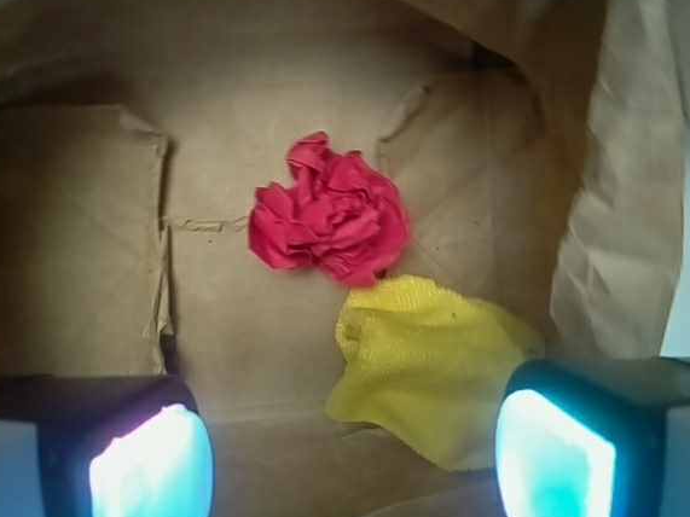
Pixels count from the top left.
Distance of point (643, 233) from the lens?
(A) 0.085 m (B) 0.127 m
A
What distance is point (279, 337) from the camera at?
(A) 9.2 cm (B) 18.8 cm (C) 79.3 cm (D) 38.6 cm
B
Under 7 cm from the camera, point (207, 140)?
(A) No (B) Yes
A
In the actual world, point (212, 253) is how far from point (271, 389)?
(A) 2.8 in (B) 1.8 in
A
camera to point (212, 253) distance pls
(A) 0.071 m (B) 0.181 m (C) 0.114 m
B
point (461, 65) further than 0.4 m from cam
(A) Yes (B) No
B
